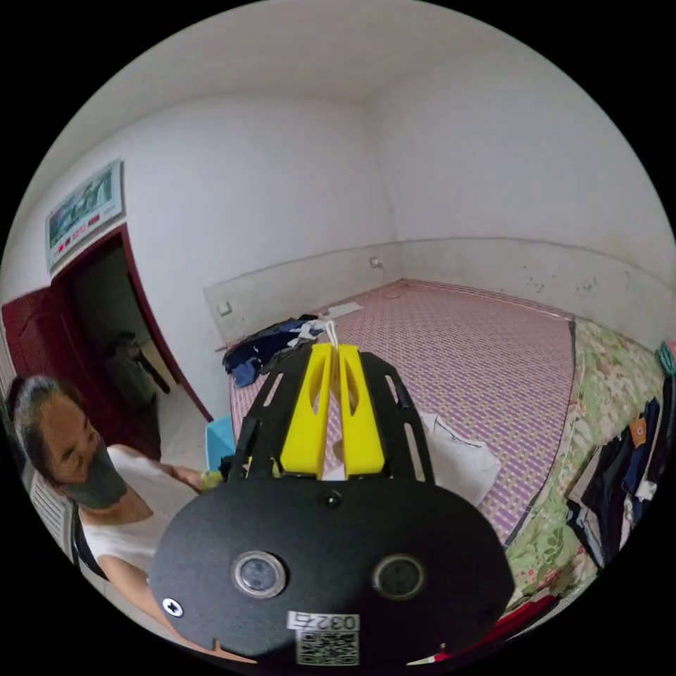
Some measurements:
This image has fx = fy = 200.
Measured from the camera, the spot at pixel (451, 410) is 63 cm away.
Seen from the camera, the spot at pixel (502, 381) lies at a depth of 66 cm.
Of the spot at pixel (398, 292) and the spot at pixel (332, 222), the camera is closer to the spot at pixel (332, 222).
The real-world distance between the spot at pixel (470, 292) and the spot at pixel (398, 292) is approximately 71 cm.
